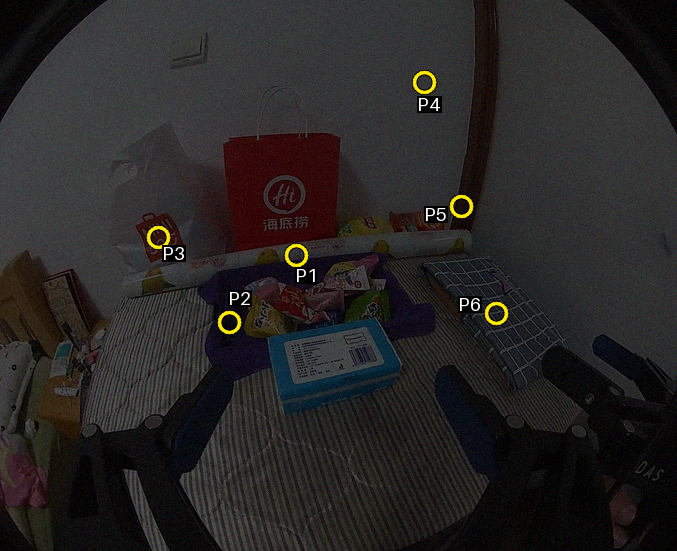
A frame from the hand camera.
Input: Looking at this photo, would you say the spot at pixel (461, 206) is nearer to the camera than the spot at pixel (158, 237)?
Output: No
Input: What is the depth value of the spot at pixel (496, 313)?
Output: Looks like 44 cm.
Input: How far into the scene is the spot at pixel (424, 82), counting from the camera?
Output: About 50 cm.
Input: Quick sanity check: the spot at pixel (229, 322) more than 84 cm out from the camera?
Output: No
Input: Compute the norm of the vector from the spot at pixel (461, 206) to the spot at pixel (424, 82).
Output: It comes to 43 cm.
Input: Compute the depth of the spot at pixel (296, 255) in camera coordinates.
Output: The spot at pixel (296, 255) sits about 52 cm away.
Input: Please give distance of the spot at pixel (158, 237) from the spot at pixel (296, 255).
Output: They're about 30 cm apart.
